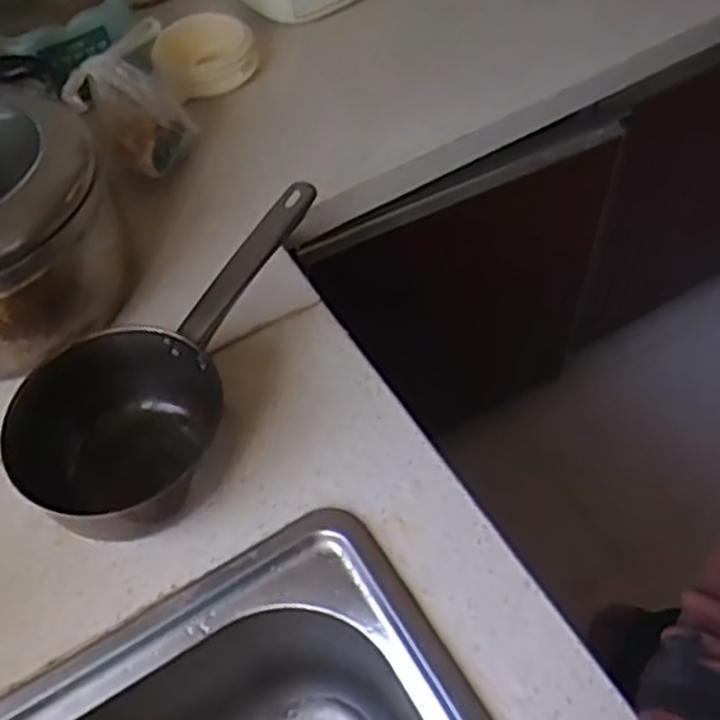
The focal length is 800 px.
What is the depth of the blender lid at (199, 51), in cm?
96.2
